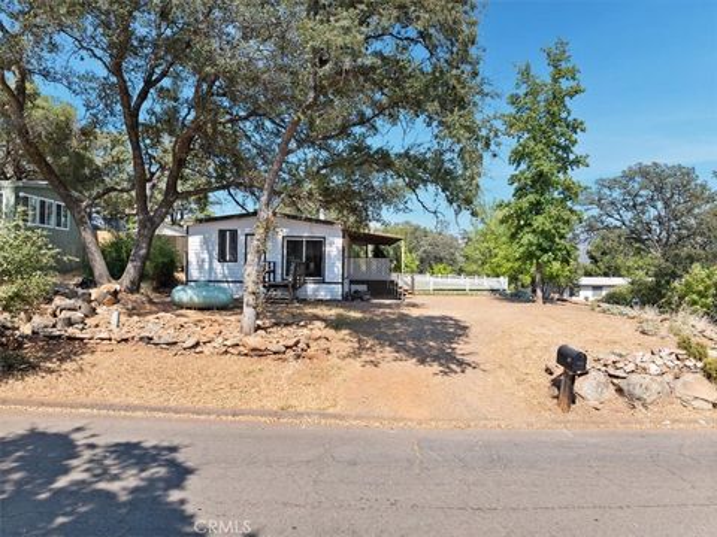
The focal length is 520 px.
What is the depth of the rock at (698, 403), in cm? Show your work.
Edge pixels: (687, 403), (714, 407)
Actual size ≈ 42.3 cm
Size in pixels = √((714 - 687)² + (407 - 403)²) = 27 px
Distance from the camera = focal length · actual size / size in pixels = 520 · 42.3 / 27 = 814.7 cm
